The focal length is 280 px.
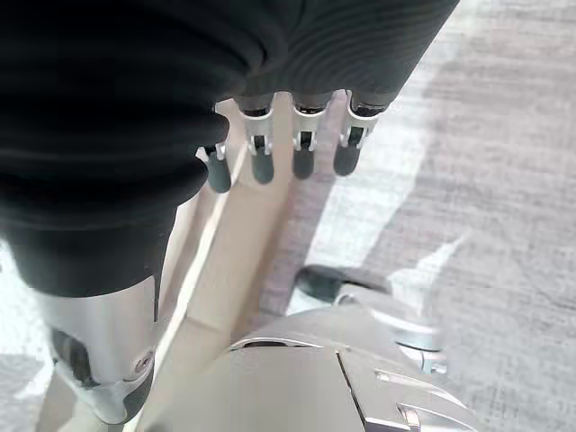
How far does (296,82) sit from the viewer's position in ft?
0.31

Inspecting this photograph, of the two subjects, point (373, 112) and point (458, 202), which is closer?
point (373, 112)

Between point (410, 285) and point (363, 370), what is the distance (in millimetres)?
594

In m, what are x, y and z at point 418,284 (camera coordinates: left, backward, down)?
(-0.322, -0.634, 0.123)

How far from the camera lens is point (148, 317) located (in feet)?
0.28

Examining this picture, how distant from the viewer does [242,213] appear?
43.7 centimetres

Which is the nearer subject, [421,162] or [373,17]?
[373,17]

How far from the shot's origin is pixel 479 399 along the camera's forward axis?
0.59 m

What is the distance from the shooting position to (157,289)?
0.09 metres

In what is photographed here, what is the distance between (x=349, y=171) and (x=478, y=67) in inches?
29.38

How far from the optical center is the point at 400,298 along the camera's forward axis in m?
0.64

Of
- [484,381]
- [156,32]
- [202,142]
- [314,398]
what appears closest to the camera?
[156,32]

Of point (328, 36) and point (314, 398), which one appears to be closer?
point (328, 36)

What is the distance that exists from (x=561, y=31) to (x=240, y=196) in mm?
880

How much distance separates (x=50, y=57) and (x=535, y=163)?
86.3 centimetres

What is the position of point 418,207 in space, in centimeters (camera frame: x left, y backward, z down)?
(-33.4, -65.7, -5.3)

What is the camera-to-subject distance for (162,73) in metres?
0.05

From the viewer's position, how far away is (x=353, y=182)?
685 millimetres

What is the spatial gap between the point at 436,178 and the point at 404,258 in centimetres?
20.3

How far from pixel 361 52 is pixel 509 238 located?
73.0 centimetres

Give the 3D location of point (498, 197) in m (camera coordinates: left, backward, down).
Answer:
(-0.501, -0.634, -0.073)

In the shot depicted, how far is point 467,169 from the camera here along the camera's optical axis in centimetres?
65.1

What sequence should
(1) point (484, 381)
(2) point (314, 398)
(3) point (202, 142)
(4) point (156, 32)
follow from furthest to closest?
(1) point (484, 381)
(2) point (314, 398)
(3) point (202, 142)
(4) point (156, 32)
